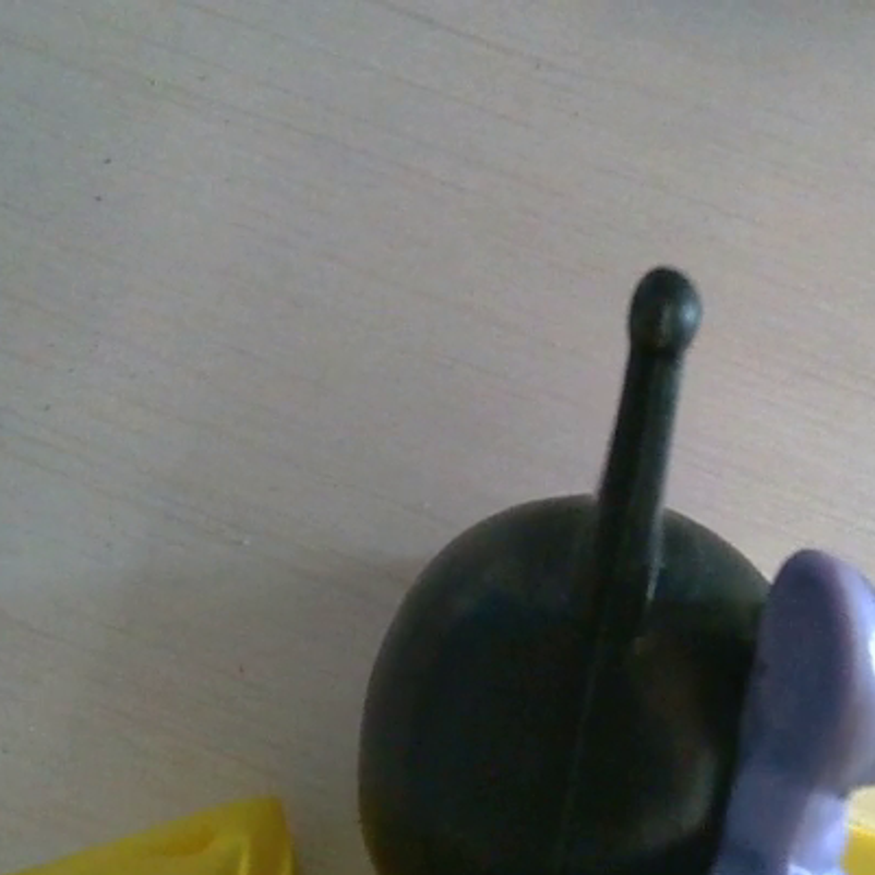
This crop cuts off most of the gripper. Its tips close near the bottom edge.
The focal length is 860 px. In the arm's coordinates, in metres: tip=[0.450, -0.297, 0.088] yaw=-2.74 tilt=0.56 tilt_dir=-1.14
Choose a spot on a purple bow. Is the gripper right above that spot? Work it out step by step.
Purple bow: pixel (786, 812)
Spot straight below the gripper: (488, 842)
Gap right in the picture ≈ 0.018 m
Gap up in the picture ≈ 0.013 m
Picture right, in the arm's axes = (cos(yaw), sin(yaw)) = (cos(-2.74), sin(-2.74)) = (-0.920, -0.391)
Picture up, in the arm's axes = (-sin(yaw), cos(yaw)) = (0.391, -0.920)
Move = gap right · picture right + gap up · picture up = 0.018 · (-0.920, -0.391) + 0.013 · (0.391, -0.920) = (-0.011, -0.019) m
Goal = tip + move = (0.450, -0.297) + (-0.011, -0.019) = (0.439, -0.316) m
Distance to move = √((-0.011)² + (-0.019)²) = 0.022 m
Lined up (within 0.02 m)? 0.022 ≥ 0.02, so no
